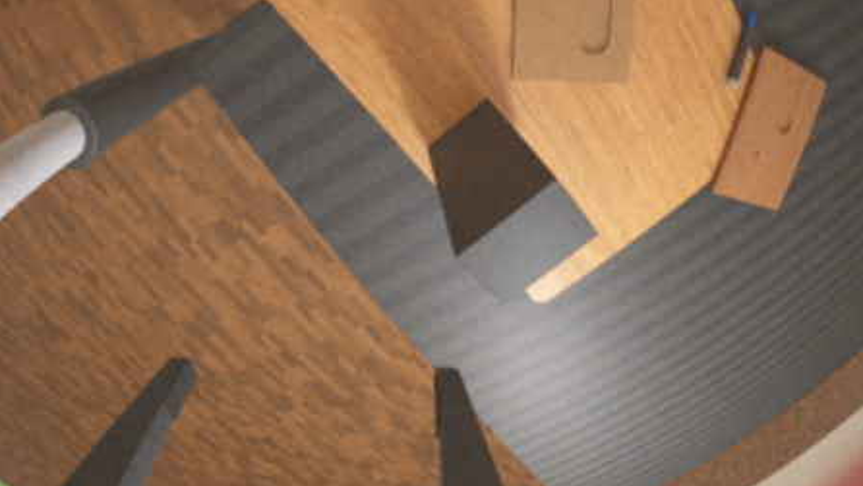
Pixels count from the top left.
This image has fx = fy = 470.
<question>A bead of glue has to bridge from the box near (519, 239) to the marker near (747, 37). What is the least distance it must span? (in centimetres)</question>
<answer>27.2 cm</answer>
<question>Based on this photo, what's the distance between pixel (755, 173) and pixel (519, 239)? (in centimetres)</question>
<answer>45.2 cm</answer>
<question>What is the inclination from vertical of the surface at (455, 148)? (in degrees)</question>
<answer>0°</answer>
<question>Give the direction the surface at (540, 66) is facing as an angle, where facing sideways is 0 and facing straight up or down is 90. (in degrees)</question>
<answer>90°</answer>
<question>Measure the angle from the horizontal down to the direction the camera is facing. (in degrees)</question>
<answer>58°</answer>
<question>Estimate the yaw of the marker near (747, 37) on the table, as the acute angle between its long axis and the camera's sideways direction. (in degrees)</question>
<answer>76°</answer>
